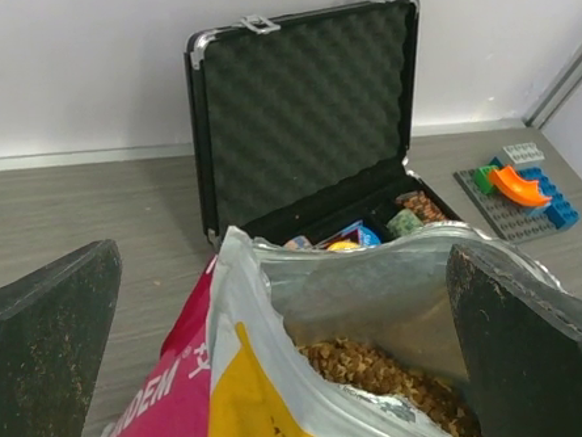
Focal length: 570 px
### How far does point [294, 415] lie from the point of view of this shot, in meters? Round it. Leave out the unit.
0.22

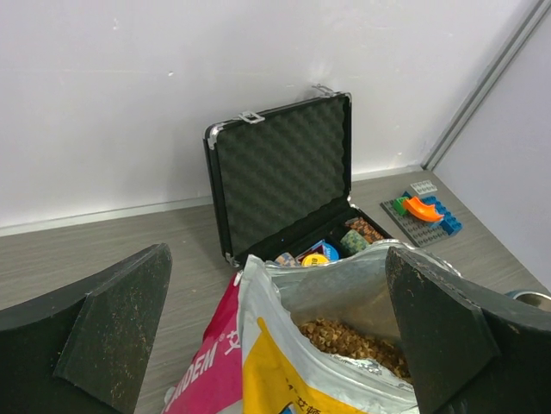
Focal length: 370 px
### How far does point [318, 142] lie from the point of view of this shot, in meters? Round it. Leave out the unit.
0.63

